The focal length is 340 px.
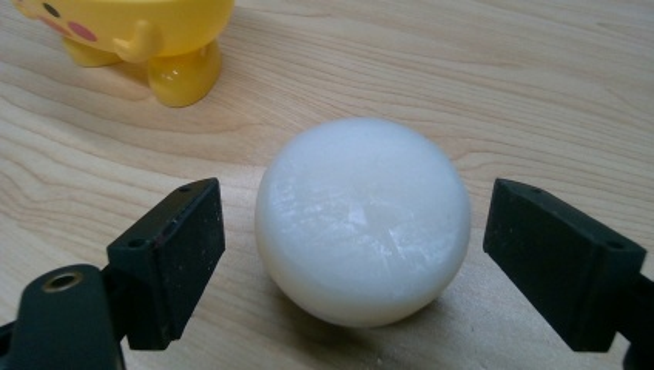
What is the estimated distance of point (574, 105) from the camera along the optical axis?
16.9 centimetres

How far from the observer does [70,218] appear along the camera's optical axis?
0.132 metres

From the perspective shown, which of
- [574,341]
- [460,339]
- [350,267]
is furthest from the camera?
[460,339]

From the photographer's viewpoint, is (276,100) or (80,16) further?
(276,100)

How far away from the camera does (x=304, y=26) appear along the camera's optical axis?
0.200 metres

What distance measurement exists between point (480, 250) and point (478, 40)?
5.24 inches

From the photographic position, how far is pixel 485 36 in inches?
7.81

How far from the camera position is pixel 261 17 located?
205 millimetres

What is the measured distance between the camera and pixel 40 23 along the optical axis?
199 mm

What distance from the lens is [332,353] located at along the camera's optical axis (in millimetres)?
108

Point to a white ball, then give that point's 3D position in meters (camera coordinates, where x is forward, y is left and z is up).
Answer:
[363,221], at (0.094, -0.010, -0.010)

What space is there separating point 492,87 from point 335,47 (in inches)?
3.46

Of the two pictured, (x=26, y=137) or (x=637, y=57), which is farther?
(x=637, y=57)

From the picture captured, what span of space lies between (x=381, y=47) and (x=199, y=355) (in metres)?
0.174

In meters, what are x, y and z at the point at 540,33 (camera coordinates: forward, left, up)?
(0.201, -0.130, 0.092)

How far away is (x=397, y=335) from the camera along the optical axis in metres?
0.112

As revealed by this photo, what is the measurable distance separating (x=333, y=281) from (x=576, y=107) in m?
0.162

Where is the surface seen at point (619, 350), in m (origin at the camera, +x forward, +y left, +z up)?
(0.094, -0.082, -0.047)
